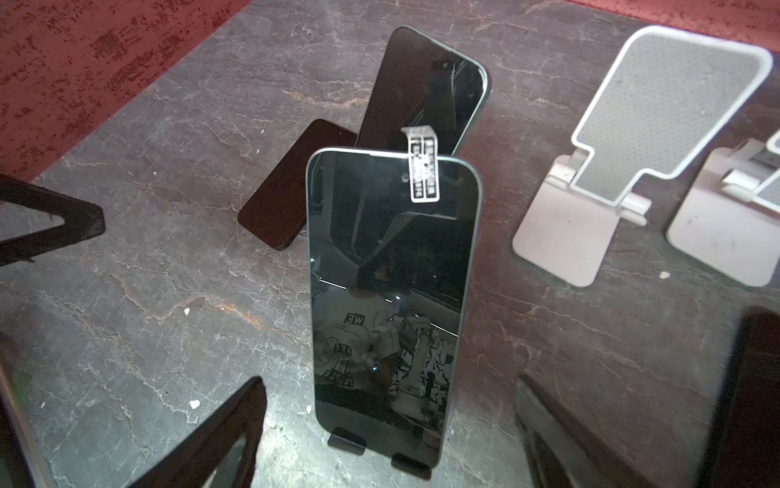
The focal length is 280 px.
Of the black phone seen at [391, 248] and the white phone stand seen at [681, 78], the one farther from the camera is the white phone stand.
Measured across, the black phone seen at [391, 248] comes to 7.0 cm.
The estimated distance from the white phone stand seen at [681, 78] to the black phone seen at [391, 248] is 19.6 cm.
